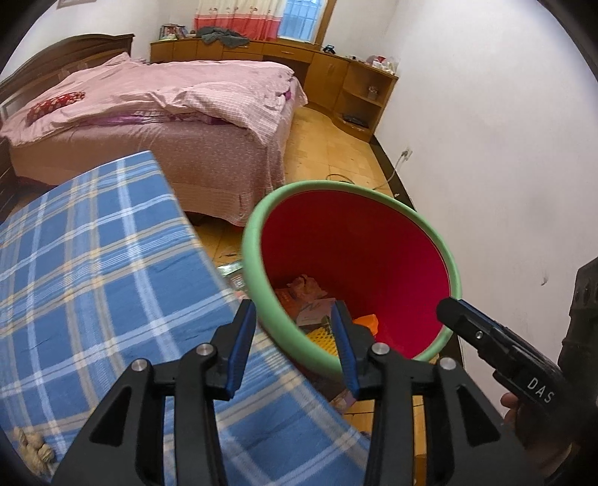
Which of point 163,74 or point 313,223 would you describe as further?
point 163,74

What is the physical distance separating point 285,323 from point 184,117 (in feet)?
2.442

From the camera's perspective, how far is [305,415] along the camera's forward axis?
13.3cm

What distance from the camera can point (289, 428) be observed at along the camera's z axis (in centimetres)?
12.4

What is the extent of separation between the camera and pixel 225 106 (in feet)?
1.862

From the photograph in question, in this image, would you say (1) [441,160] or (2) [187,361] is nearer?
(2) [187,361]

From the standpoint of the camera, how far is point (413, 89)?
132.1 centimetres

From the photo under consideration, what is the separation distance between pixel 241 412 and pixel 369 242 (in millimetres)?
290

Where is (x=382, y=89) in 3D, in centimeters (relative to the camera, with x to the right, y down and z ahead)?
(89.4, -162.4, 184.3)

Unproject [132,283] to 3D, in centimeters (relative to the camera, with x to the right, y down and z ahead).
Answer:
(-14.5, 3.2, 16.5)

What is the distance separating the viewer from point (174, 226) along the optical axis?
0.217 meters

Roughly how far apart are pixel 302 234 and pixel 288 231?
32mm

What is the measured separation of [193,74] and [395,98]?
168.5cm

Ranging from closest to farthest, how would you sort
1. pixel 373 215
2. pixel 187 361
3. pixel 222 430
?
pixel 187 361, pixel 222 430, pixel 373 215

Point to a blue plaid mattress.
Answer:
(94, 261)

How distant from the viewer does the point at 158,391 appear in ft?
0.200

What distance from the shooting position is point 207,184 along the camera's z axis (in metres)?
0.727

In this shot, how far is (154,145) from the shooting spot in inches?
24.15

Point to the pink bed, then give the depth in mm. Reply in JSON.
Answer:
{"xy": [168, 112], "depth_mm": 584}
